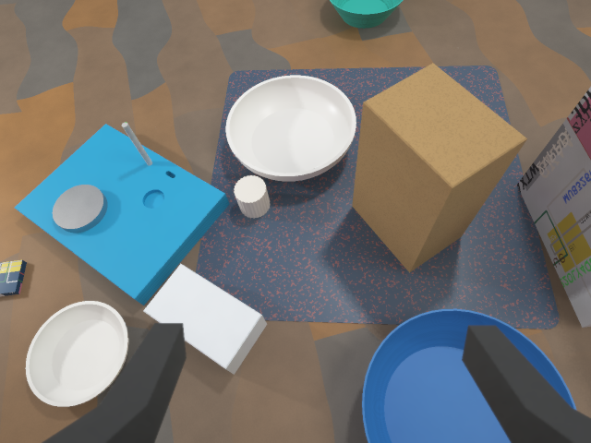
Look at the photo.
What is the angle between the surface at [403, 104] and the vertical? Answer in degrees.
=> 90 deg.
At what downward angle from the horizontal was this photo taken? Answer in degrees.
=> 62 deg.
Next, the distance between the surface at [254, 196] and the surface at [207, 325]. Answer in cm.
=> 11 cm.
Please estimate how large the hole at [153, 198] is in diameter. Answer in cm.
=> 2 cm.
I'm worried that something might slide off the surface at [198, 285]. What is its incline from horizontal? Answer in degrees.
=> 0 deg.
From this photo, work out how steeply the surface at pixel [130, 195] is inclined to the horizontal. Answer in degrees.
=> 0 deg.
